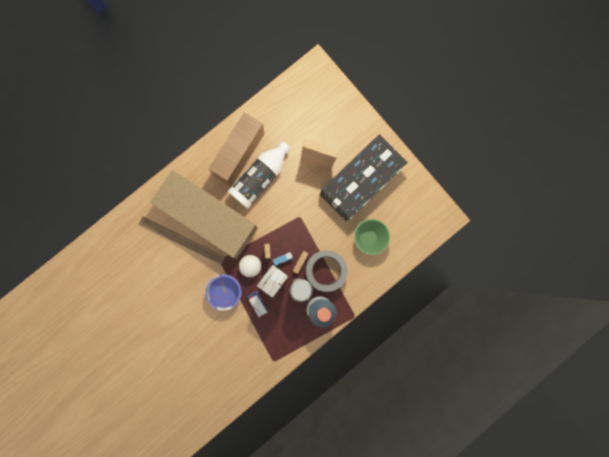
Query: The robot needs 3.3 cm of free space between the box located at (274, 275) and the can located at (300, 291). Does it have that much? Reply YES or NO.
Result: NO
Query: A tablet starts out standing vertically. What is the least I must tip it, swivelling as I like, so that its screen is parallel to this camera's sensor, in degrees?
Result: 84°
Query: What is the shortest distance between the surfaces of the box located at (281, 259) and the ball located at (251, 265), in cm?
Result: 3.2 cm
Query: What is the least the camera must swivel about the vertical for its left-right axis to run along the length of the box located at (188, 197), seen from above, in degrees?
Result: 33°
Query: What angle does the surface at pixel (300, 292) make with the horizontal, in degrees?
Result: 0°
